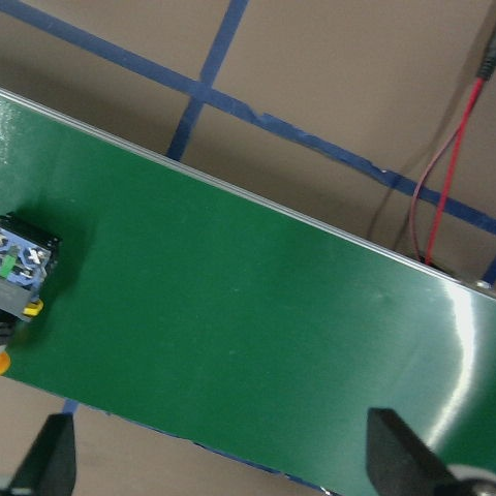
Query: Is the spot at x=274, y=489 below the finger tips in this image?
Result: Yes.
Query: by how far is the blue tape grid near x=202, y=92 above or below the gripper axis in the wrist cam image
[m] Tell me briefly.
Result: Target offset 0.139 meters up.
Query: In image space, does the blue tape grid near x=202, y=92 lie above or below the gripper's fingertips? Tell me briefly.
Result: In the shot, the blue tape grid near x=202, y=92 is above the gripper's fingertips.
